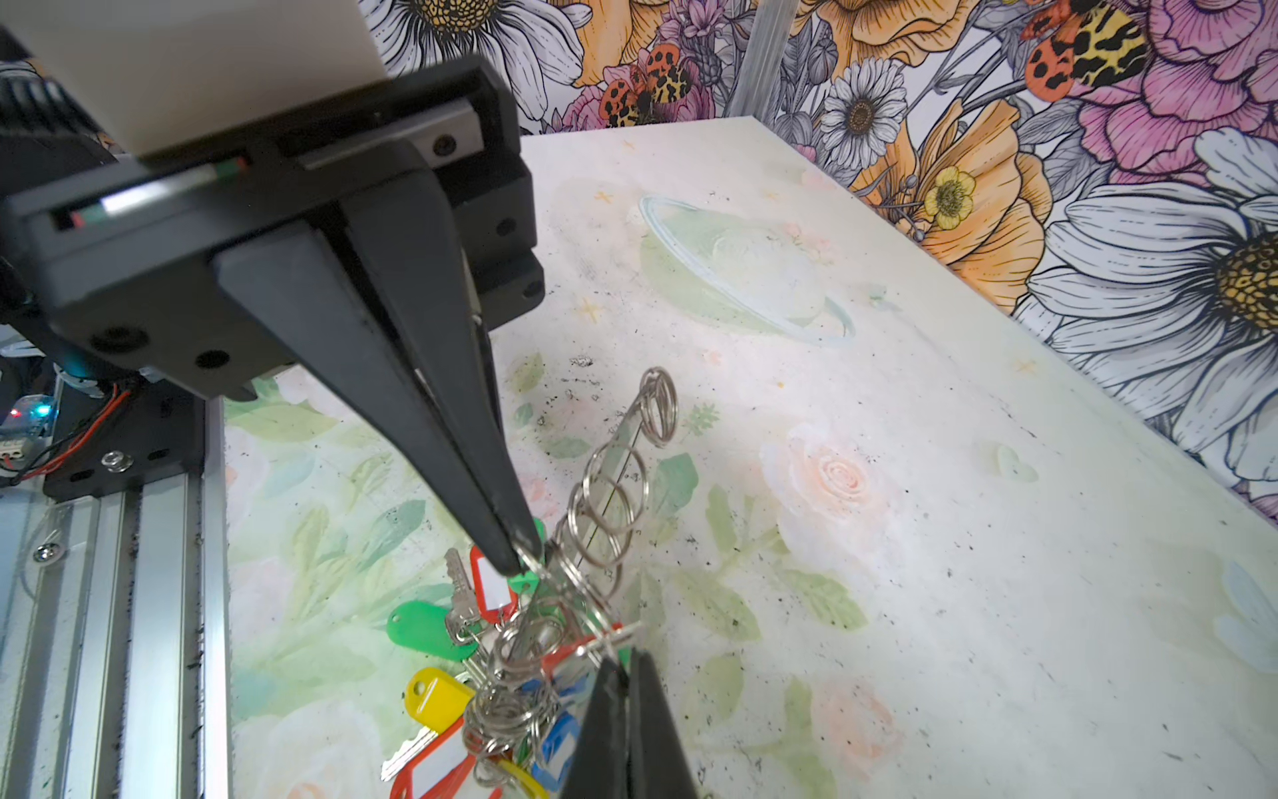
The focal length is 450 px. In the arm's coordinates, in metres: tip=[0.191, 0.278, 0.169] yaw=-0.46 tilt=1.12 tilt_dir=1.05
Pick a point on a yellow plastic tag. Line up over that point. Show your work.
Yellow plastic tag: at (436, 697)
Going straight down, the gripper lands at: (584, 741)
Gap right in the picture ≈ -0.073 m
Gap up in the picture ≈ 0.017 m
Picture right, in the arm's axes = (cos(yaw), sin(yaw)) = (cos(-0.46), sin(-0.46)) = (0.896, -0.444)
Picture up, in the arm's axes = (-sin(yaw), cos(yaw)) = (0.444, 0.896)
Move = gap right * picture right + gap up * picture up = -0.073 * (0.896, -0.444) + 0.017 * (0.444, 0.896) = (-0.058, 0.048) m
New position = tip + move = (0.191, 0.278) + (-0.058, 0.048) = (0.133, 0.326) m
Length of the move = sqrt((-0.058)^2 + 0.048^2) = 0.075 m
Lined up already (within 0.02 m)? 0.075 >= 0.02, so no
